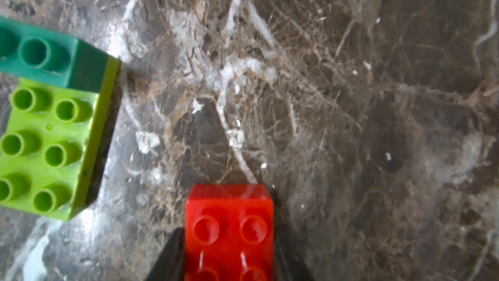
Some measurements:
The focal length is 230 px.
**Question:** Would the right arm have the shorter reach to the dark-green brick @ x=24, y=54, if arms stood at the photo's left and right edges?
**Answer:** No.

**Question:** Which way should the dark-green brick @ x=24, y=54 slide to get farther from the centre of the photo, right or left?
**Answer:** Left.

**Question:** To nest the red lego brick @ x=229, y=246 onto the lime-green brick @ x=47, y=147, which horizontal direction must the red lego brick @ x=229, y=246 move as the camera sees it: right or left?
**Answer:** Left.

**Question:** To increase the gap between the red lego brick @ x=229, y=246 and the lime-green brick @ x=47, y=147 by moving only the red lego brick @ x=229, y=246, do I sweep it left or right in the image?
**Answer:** Right.

